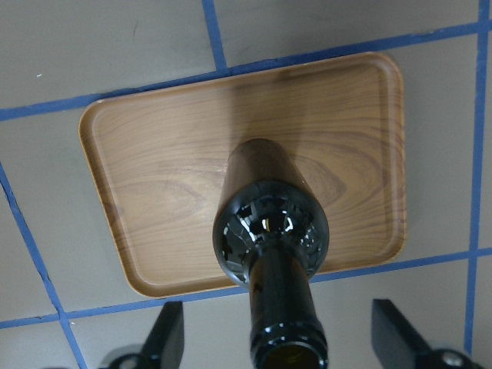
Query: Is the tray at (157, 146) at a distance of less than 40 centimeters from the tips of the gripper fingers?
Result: Yes
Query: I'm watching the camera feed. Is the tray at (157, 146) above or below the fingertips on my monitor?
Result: Above
